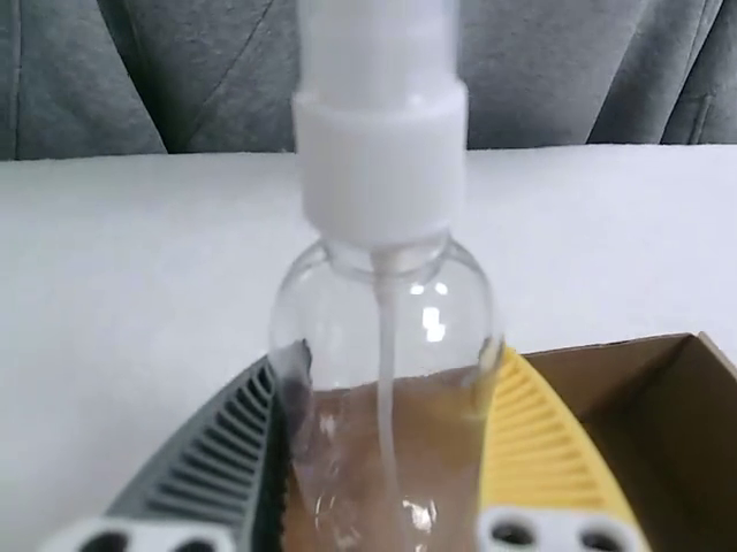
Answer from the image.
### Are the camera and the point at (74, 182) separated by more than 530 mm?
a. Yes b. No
b

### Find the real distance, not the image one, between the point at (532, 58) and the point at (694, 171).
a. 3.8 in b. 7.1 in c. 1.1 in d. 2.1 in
b

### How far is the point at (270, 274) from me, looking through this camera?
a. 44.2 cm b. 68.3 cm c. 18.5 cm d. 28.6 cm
d

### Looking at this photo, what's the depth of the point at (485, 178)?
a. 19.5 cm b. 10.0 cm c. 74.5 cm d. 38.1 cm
d

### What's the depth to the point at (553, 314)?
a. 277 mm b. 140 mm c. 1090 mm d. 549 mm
a

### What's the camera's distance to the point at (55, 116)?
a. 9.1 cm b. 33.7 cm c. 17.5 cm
b

